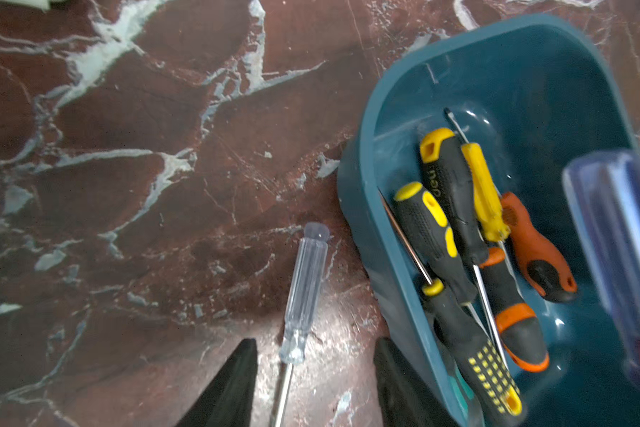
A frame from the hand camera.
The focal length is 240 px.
Fingertips: closer than 10 inches to the teal storage box @ (521,76)?
Answer:
yes
Fingertips: closer than 3.7 inches to the screwdriver @ (485,374)?
Answer:
no
